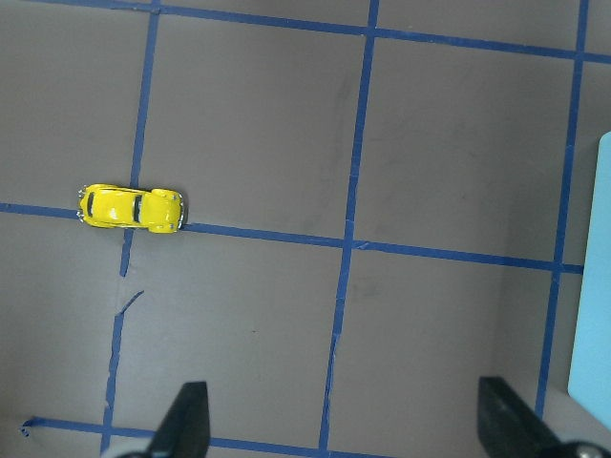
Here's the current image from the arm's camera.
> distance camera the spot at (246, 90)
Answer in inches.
19.4 inches
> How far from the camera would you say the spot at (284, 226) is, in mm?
495 millimeters
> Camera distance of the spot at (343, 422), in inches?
19.6 inches
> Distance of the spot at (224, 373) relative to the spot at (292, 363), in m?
0.077 meters
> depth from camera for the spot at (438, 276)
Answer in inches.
19.5 inches
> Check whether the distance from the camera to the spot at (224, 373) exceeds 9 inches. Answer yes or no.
yes
